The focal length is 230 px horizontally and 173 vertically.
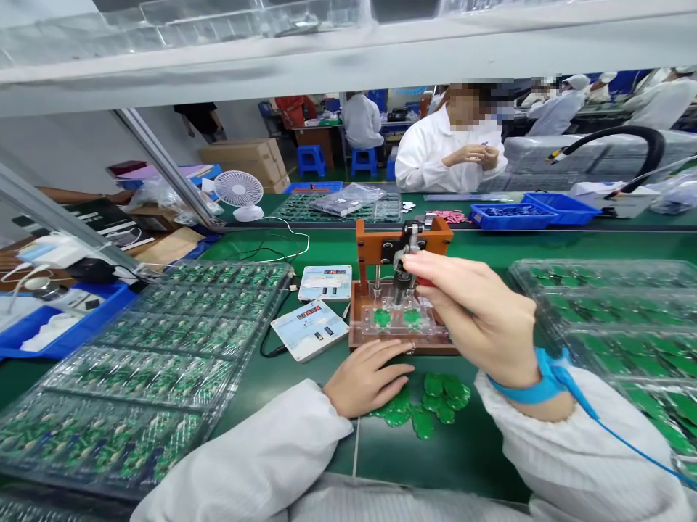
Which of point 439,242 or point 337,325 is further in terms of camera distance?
point 337,325

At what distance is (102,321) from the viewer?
19.70 inches

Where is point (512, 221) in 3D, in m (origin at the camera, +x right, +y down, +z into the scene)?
(0.495, -0.157, 0.683)

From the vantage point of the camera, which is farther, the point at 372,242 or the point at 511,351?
the point at 372,242

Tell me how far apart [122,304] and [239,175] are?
59.2 centimetres

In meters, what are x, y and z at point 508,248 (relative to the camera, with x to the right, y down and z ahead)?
(0.646, -0.067, 0.918)

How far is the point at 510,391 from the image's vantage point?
17.7 cm

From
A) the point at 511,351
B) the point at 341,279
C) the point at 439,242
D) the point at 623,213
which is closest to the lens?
the point at 511,351

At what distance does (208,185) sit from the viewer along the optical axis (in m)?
1.005

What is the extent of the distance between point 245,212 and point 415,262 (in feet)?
2.849

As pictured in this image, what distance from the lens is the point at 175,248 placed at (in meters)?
0.802

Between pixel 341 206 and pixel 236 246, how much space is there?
1.704 feet

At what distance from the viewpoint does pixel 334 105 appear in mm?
3283

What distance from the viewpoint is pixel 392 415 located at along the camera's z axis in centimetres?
32.8

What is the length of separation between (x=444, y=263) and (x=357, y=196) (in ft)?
2.895

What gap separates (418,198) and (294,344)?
89.5 cm

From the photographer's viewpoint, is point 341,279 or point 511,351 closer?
point 511,351

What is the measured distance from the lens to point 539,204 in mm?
771

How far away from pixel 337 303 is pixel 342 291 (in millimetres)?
56

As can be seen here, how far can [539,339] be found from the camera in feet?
1.441

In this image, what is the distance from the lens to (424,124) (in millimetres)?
885

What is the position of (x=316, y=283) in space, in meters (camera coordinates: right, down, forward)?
(-0.074, 0.071, 0.529)

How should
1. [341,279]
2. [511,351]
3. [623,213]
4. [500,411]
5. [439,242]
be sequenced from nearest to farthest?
[511,351] < [500,411] < [439,242] < [341,279] < [623,213]
